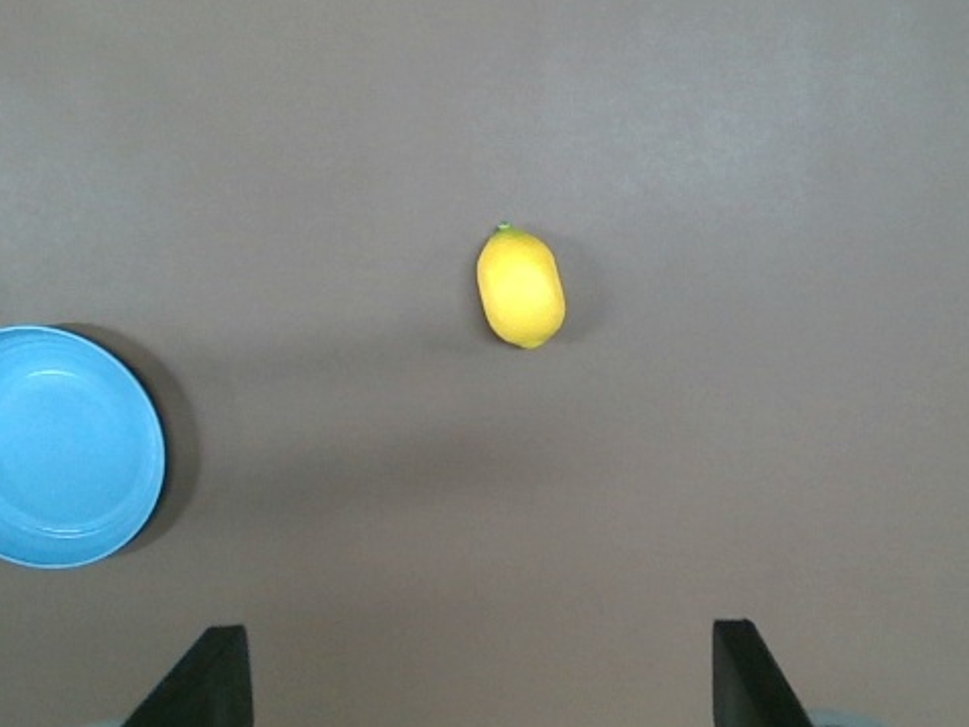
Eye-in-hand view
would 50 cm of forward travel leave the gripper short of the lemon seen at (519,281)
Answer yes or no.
No.
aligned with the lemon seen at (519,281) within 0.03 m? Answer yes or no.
No.
